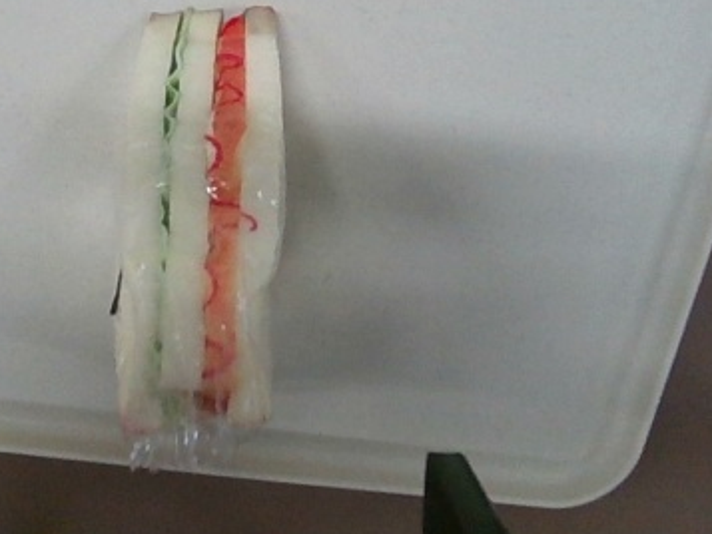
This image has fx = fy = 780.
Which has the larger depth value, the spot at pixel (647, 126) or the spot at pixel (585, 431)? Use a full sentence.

Depth comparison of the spot at pixel (647, 126) and the spot at pixel (585, 431): the farther is the spot at pixel (585, 431).

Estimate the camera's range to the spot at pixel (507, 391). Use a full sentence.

From the lens, the spot at pixel (507, 391) is about 34.7 centimetres away.

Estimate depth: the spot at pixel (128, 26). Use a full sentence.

The depth of the spot at pixel (128, 26) is 26.9 centimetres.

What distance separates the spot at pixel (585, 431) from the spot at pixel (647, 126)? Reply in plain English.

Straight-line distance, the spot at pixel (585, 431) to the spot at pixel (647, 126): 13.6 centimetres.

